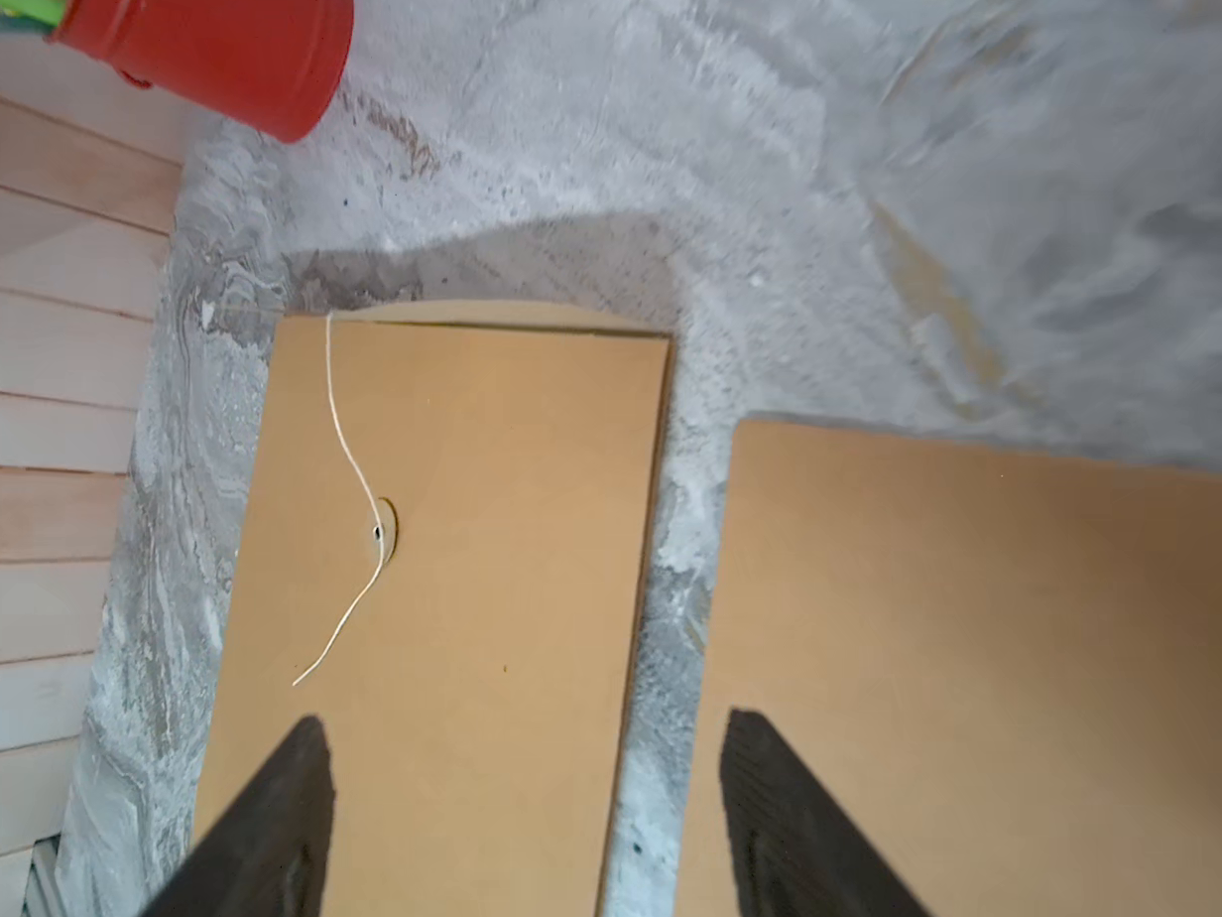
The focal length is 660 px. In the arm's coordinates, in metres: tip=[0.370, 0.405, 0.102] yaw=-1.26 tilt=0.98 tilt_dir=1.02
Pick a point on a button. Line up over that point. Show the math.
Button: at (385, 529)
Spot straight below the gripper: (787, 674)
Error right in the image: about -0.161 m
Error up in the image: about 0.031 m
Image right, in the arm's axes = (cos(yaw), sin(yaw)) = (cos(-1.26), sin(-1.26)) = (0.306, -0.952)
Image up, in the arm's axes = (-sin(yaw), cos(yaw)) = (0.952, 0.306)
Move = error right * image right + error up * image up = -0.161 * (0.306, -0.952) + 0.031 * (0.952, 0.306) = (-0.020, 0.163) m
New position = tip + move = (0.370, 0.405) + (-0.020, 0.163) = (0.350, 0.568) m
Length of the move = sqrt((-0.020)^2 + 0.163^2) = 0.164 m
Lined up to begin with (within 0.02 m)? 0.164 >= 0.02, so no
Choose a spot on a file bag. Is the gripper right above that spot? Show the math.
File bag: at (497, 459)
Spot straight below the gripper: (787, 674)
Error right in the image: about -0.098 m
Error up in the image: about 0.052 m
Image right, in the arm's axes = (cos(yaw), sin(yaw)) = (cos(-1.26), sin(-1.26)) = (0.306, -0.952)
Image up, in the arm's axes = (-sin(yaw), cos(yaw)) = (0.952, 0.306)
Move = error right * image right + error up * image up = -0.098 * (0.306, -0.952) + 0.052 * (0.952, 0.306) = (0.020, 0.109) m
New position = tip + move = (0.370, 0.405) + (0.020, 0.109) = (0.390, 0.514) m
Length of the move = sqrt(0.020^2 + 0.109^2) = 0.111 m
Lined up (within 0.02 m)? 0.111 >= 0.02, so no
